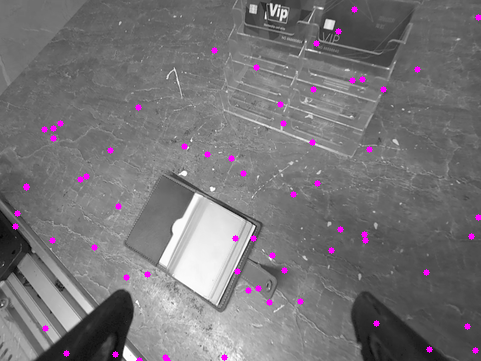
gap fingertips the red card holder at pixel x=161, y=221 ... 0.238 m.
